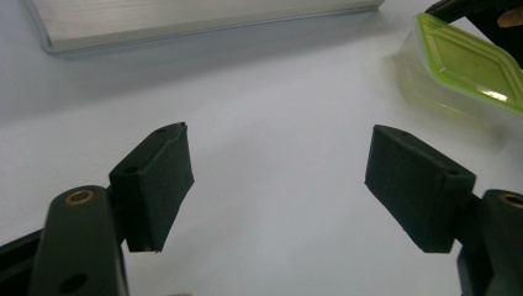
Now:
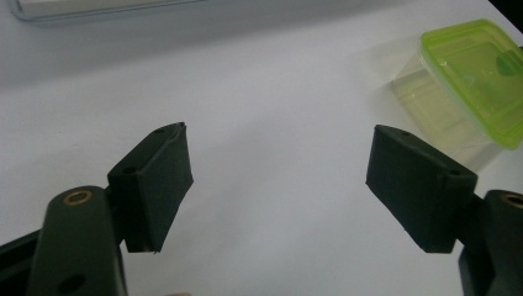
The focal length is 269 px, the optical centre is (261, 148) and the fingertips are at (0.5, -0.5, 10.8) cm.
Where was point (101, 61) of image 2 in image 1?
[118, 88]
